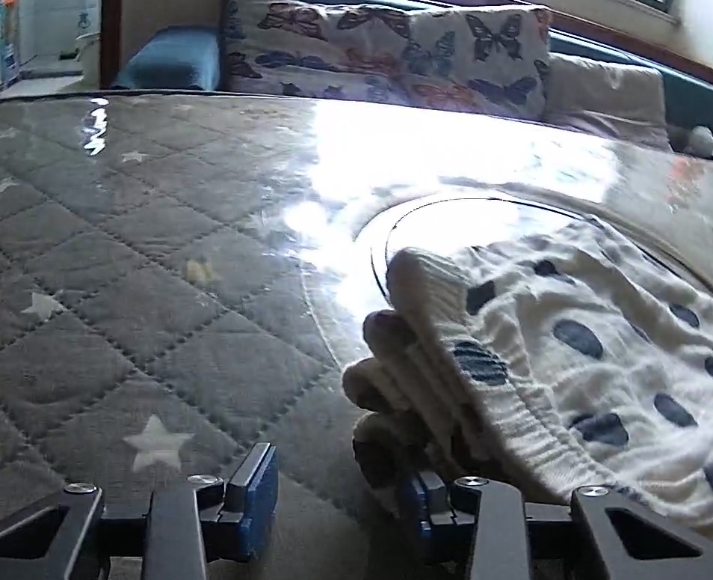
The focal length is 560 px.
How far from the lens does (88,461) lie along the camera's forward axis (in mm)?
165

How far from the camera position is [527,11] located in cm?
179.1

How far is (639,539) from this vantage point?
0.076 metres

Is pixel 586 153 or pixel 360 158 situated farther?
pixel 586 153

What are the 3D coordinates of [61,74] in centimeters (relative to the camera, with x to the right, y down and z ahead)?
(-206.4, -155.4, 332.3)

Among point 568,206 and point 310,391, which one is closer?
point 310,391

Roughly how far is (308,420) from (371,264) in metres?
0.118

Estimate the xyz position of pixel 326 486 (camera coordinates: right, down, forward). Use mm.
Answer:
(-10, 64, 172)

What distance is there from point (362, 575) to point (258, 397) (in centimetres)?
8.0

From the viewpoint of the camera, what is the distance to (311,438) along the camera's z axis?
18.8cm

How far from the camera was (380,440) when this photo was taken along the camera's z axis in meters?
0.163

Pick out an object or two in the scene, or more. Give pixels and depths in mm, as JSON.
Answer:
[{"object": "quilted grey table cover", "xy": [37, 275], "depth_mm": 246}]

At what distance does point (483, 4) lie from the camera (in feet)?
7.028

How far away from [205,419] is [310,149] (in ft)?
0.973

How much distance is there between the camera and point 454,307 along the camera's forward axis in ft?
0.546

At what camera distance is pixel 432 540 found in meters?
0.098

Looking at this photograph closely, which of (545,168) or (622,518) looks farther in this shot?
(545,168)

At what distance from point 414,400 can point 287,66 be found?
1.688 meters
